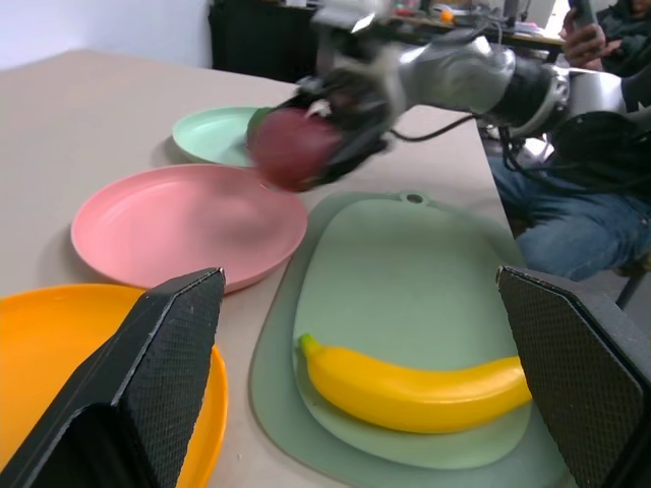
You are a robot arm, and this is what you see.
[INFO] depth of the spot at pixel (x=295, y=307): 29.9 centimetres
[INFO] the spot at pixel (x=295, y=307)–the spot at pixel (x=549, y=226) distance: 75.2 centimetres
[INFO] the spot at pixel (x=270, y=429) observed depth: 22.3 centimetres
